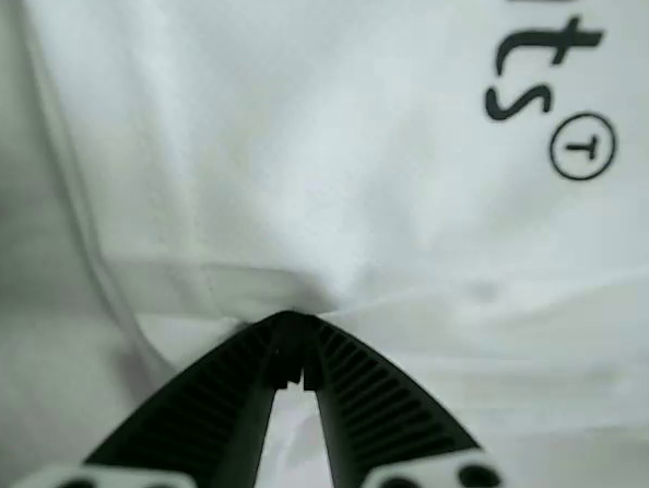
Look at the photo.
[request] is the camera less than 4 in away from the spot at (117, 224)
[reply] no
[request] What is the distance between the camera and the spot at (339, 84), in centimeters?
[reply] 12.0 cm
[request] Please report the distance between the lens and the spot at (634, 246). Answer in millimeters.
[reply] 146 mm
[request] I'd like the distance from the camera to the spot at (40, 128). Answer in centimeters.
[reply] 11.6 cm
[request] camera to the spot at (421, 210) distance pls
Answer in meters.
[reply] 0.133 m
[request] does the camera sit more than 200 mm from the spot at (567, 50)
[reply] no
